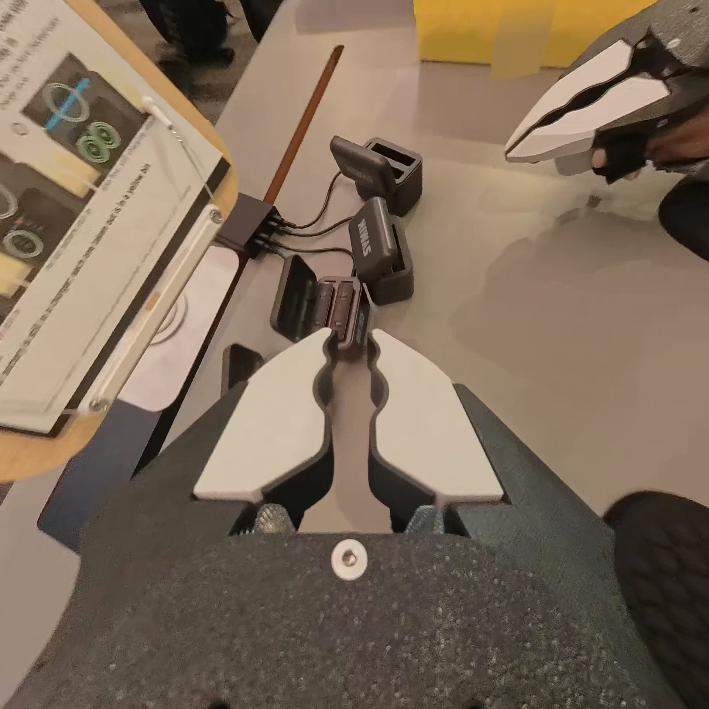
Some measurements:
Question: Give the depth of the single silver hex-socket screw located at (348, 559) relative to the camera. Report lengths in centimeters. Answer in a sentence.
Answer: That's 5.2 centimeters.

Question: The open charger located at (337, 307) — depth (centimeters)? Tell me briefly.
Answer: About 28.0 centimeters from the camera.

Question: Depth of the surface at (277, 242) from the viewer (centimeters)? Answer in a sentence.
Answer: The surface at (277, 242) sits about 37.1 centimeters away.

Question: Measure the surface at (504, 133) to the single silver hex-socket screw located at (348, 559), straight line. Report lengths in centimeters. Tell me briefly.
Answer: Looks like 47.7 centimeters.

